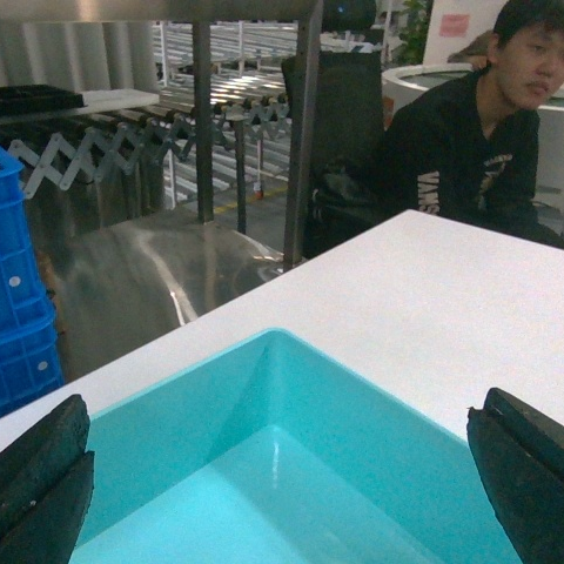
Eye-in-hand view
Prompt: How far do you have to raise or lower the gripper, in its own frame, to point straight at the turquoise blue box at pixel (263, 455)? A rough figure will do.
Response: 25 centimeters down

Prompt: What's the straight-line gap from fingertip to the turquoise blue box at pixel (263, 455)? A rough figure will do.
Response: approx. 31 centimeters

